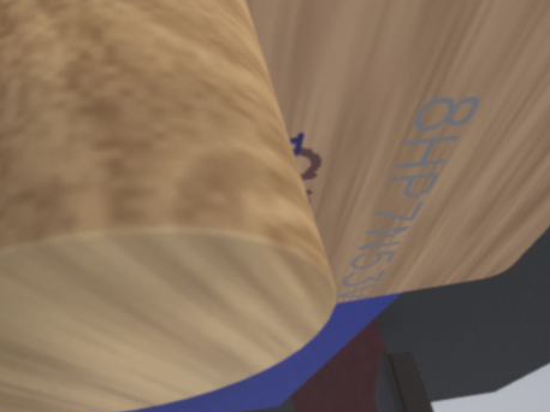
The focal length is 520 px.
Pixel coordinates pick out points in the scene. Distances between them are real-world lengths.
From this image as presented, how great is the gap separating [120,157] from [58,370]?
0.03 metres

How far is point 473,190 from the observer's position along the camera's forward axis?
0.20 meters

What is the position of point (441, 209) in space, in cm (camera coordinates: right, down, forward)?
(6.7, 0.1, 20.7)

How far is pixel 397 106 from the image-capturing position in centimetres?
15.1

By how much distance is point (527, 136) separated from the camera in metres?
0.18

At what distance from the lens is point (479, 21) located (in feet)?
0.43

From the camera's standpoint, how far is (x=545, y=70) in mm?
152

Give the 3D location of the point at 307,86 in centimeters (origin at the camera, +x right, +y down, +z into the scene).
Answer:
(0.9, -3.2, 13.6)

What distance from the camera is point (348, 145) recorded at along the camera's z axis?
161 mm

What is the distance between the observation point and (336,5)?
11.7 centimetres

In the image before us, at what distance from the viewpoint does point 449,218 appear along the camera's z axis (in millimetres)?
216

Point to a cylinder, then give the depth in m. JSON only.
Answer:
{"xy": [99, 175], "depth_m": 0.047}
